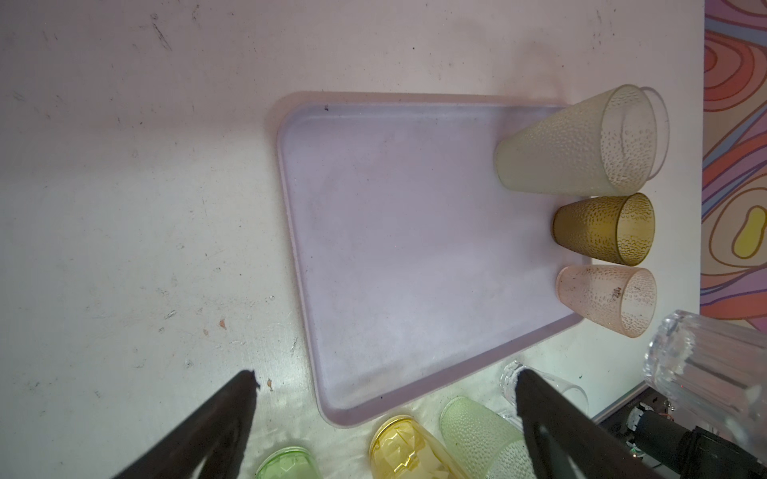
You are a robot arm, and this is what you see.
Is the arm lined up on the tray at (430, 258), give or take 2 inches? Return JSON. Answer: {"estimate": false}
